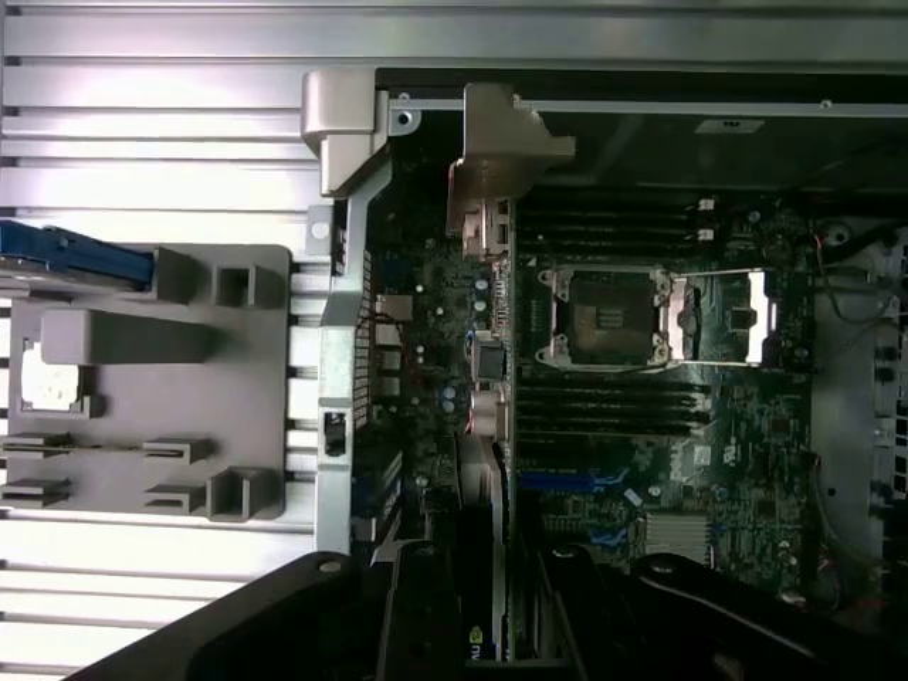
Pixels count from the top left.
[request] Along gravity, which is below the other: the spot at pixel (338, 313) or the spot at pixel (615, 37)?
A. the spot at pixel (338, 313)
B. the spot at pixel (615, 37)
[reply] B. the spot at pixel (615, 37)
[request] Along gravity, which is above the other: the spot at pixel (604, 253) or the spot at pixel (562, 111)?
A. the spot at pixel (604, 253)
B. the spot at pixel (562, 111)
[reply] B. the spot at pixel (562, 111)
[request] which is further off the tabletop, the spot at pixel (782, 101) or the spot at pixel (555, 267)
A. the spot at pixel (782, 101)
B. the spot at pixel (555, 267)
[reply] A. the spot at pixel (782, 101)
